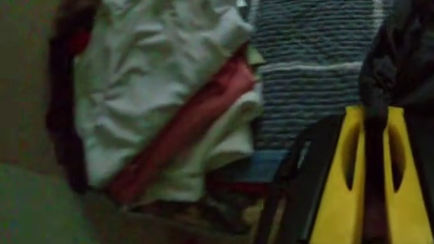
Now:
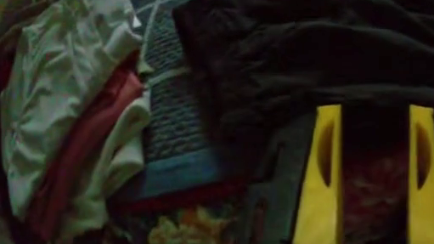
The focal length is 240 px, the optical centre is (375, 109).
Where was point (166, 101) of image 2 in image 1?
[276, 94]
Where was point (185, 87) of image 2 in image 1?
[298, 83]
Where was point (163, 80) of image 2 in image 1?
[273, 71]
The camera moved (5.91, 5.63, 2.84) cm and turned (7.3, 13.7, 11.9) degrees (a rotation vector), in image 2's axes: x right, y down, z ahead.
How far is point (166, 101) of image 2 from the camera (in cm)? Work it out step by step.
Match in image 1: (276, 94)
Lens distortion: too large to triangulate
Depth ≈ 21.3 cm
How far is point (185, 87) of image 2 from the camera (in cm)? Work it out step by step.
Match in image 1: (298, 83)
Lens distortion: too large to triangulate
Depth ≈ 22.5 cm
